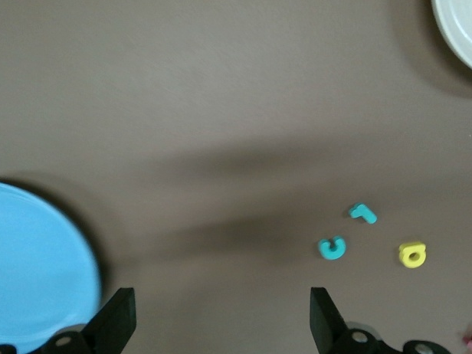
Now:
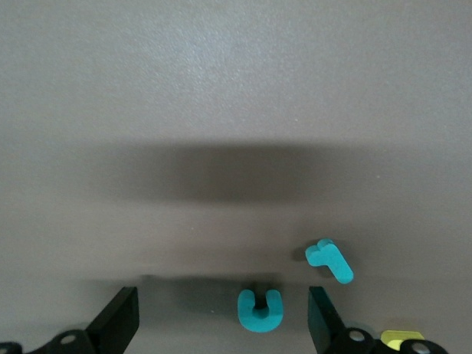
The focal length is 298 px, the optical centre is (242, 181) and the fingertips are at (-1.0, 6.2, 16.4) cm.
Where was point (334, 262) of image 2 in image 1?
[365, 213]
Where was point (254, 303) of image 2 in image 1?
[328, 243]
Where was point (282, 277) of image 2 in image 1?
[339, 228]
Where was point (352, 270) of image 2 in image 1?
[376, 215]
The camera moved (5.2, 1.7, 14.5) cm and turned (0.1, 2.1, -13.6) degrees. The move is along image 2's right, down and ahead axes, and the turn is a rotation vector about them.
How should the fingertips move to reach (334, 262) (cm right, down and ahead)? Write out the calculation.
In image 1: (365, 213)
Lens distortion: small
With the camera's turn undone = (365, 213) rotated by (-0.1, -2.1, 13.6) degrees = (342, 239)
Shift in y = 239 - 262 = -23 px
Pixels from centre = 239 - 181 = 58 px
Depth = (focal length * move down - pixels from centre * move ahead) / shift = (298 * 1.7 - 58 * 14.5) / (-23) = (506.6 - 841) / (-23) = -334.4 / (-23) = 14.5 cm
Right of the camera = (x - centre x) * depth / focal length = (334 - 242) * 14.5 / 298 = 4.5 cm
Down from the camera = (y - centre y) * depth / focal length = (262 - 181) * 14.5 / 298 = 3.9 cm
From the fingertips = (right, down, depth) - fingertips = (4.5, 3.9, 14.5) - (-1.0, 6.2, 16.4) = (5.5, -2.3, -1.9) cm
Between the fingers? no
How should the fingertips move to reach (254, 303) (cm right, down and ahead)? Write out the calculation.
In image 1: (328, 243)
Lens distortion: small
With the camera's turn undone = (328, 243) rotated by (-0.1, -2.1, 13.6) degrees = (300, 260)
Shift in x = 300 - 254 = 46 px
Pixels from centre = 300 - 242 = 58 px
Depth = (focal length * move right - pixels from centre * move ahead) / shift = (298 * 5.2 - 58 * 14.5) / 46 = (1549.6 - 841) / 46 = 708.6 / 46 = 15.4 cm
Right of the camera = (x - centre x) * depth / focal length = (254 - 242) * 15.4 / 298 = 0.6 cm
Down from the camera = (y - centre y) * depth / focal length = (303 - 181) * 15.4 / 298 = 6.3 cm
From the fingertips = (right, down, depth) - fingertips = (0.6, 6.3, 15.4) - (-1.0, 6.2, 16.4) = (1.6, 0.1, -1.0) cm
Between the fingers? yes
